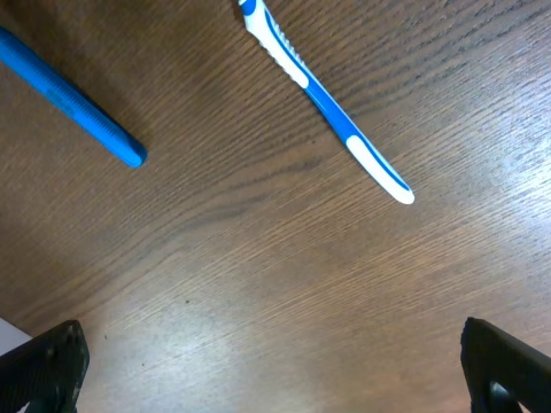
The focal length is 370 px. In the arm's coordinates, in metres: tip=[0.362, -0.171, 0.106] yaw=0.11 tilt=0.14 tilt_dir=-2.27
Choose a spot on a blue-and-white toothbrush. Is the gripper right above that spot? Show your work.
Blue-and-white toothbrush: at (262, 26)
Where the gripper would land: (288, 162)
Offset right in the picture ≈ -0.013 m
Offset up in the picture ≈ 0.065 m
Picture right, in the arm's axes = (cos(yaw), sin(yaw)) = (cos(0.11), sin(0.11)) = (0.994, 0.110)
Picture up, in the arm's axes = (-sin(yaw), cos(yaw)) = (-0.110, 0.994)
Move = offset right × picture right + offset up × picture up = -0.013 × (0.994, 0.110) + 0.065 × (-0.110, 0.994) = (-0.020, 0.063) m
Goal = tip + move = (0.362, -0.171) + (-0.020, 0.063) = (0.342, -0.108) m
Length of the move = √((-0.020)² + 0.063²) = 0.066 m
Lined up (within 0.02 m)? 0.066 ≥ 0.02, so no
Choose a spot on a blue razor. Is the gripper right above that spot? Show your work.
Blue razor: at (57, 91)
Where the gripper would land: (288, 162)
Offset right in the picture ≈ -0.109 m
Offset up in the picture ≈ 0.037 m
Picture right, in the arm's axes = (cos(yaw), sin(yaw)) = (cos(0.11), sin(0.11)) = (0.994, 0.110)
Picture up, in the arm's axes = (-sin(yaw), cos(yaw)) = (-0.110, 0.994)
Move = offset right × picture right + offset up × picture up = -0.109 × (0.994, 0.110) + 0.037 × (-0.110, 0.994) = (-0.112, 0.025) m
Goal = tip + move = (0.362, -0.171) + (-0.112, 0.025) = (0.250, -0.146) m
Length of the move = √((-0.112)² + 0.025²) = 0.115 m
Lined up (within 0.02 m)? 0.115 ≥ 0.02, so no
